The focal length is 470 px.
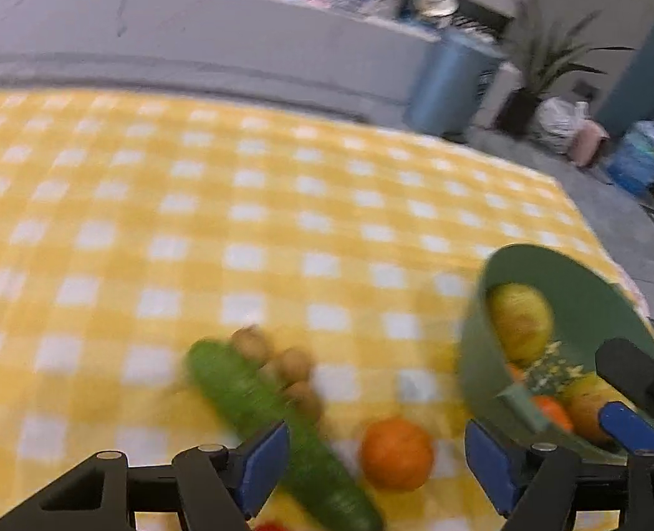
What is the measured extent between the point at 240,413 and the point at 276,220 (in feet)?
0.665

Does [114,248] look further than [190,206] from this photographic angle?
No

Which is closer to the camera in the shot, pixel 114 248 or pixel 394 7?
pixel 114 248

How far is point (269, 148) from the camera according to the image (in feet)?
1.579

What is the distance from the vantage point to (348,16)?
1.460m

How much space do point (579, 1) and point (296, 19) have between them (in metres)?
1.304

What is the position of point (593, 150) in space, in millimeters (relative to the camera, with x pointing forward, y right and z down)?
(1875, 1221, -573)

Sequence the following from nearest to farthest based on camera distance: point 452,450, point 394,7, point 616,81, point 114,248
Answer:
point 452,450, point 114,248, point 394,7, point 616,81

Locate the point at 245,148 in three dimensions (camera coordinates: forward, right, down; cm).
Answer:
(46.9, -8.5, -12.2)

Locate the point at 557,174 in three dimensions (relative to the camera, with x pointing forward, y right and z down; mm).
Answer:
(1817, 985, -419)

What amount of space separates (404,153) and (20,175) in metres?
0.432

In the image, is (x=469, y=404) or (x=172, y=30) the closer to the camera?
(x=469, y=404)

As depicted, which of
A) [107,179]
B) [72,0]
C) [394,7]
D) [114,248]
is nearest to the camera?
[114,248]

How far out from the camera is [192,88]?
4.664 ft

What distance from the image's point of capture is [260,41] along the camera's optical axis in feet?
4.873

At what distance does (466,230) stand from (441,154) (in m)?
0.159

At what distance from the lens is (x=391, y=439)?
0.797 feet

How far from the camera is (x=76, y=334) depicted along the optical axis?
10.56 inches

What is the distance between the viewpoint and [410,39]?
5.026 feet

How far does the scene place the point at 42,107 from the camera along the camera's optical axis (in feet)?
1.429

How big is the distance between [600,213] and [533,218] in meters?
1.439

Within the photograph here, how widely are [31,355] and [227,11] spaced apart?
4.823ft

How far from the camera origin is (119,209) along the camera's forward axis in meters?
0.357
